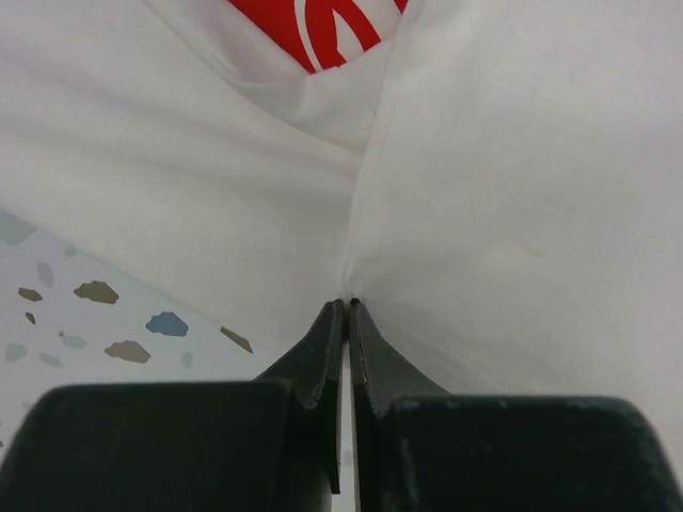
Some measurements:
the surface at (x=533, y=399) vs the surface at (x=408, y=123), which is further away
the surface at (x=408, y=123)

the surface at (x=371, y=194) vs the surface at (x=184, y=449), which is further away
the surface at (x=371, y=194)

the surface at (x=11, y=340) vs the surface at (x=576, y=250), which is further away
the surface at (x=11, y=340)

